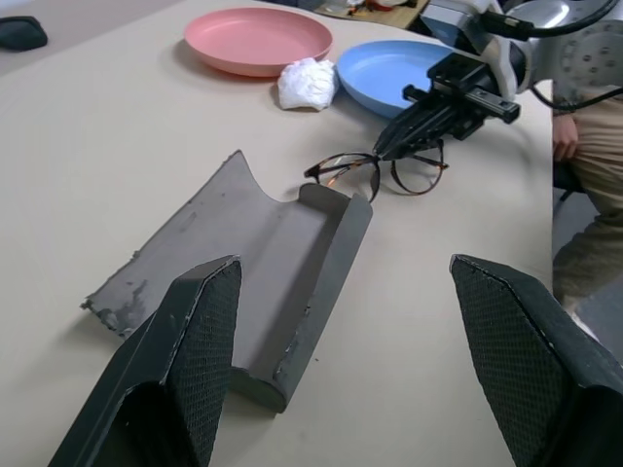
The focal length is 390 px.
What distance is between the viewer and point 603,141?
862mm

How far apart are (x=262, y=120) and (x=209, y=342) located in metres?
0.361

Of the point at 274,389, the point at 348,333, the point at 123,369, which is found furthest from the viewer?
the point at 348,333

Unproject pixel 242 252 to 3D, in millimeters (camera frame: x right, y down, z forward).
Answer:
(-49, 13, 276)

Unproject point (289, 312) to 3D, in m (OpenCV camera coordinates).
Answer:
(-0.014, 0.049, 0.243)

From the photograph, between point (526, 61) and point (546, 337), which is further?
point (526, 61)

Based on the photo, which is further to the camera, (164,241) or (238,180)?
(238,180)

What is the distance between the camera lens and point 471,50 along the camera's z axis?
311mm

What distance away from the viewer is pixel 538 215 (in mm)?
327

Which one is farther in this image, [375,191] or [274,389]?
[375,191]

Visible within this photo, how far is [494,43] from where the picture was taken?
0.982ft

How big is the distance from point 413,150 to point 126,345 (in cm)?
29.3

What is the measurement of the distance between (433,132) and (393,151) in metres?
0.043

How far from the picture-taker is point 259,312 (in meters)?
0.243

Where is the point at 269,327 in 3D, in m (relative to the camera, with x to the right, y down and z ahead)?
(-0.026, 0.057, 0.236)

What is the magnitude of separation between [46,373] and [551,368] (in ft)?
0.788

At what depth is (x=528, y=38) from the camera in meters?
0.284

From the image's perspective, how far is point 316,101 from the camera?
416 millimetres

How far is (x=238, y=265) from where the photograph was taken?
10.3 centimetres

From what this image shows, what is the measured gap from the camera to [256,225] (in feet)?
0.970

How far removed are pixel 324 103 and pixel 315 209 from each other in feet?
0.563

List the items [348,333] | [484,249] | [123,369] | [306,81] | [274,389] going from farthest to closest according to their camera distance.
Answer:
[306,81] → [484,249] → [348,333] → [274,389] → [123,369]

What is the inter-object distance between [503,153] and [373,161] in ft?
0.513
